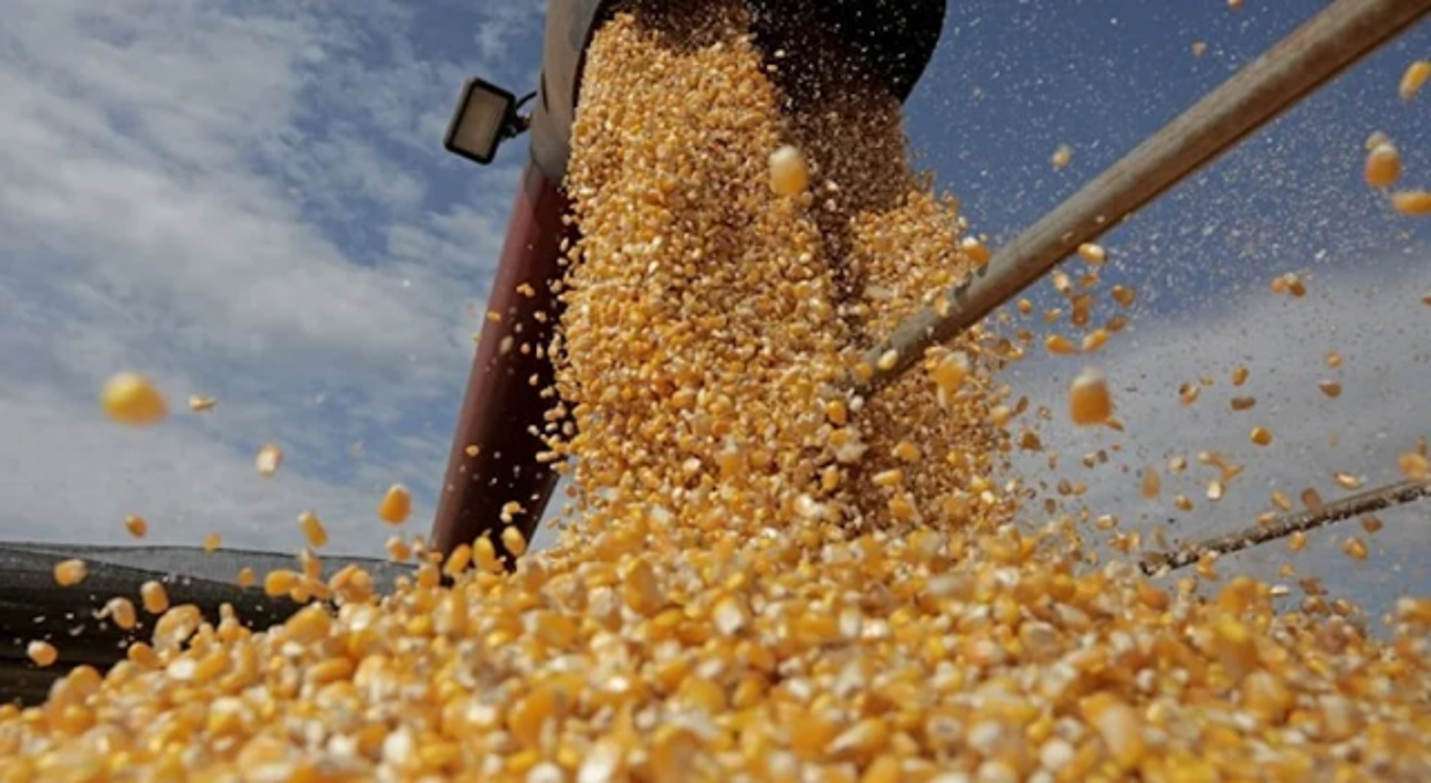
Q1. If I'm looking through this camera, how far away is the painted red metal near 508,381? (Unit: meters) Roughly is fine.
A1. 4.78 meters

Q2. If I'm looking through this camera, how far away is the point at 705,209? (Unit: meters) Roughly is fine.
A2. 3.60 meters

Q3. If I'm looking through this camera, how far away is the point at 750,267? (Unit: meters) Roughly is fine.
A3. 3.49 meters

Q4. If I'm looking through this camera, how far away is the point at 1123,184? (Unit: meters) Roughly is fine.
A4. 2.57 meters

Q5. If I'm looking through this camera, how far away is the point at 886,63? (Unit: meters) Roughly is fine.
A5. 4.21 meters

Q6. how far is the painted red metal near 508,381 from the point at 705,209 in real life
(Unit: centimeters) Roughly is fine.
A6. 140 centimeters

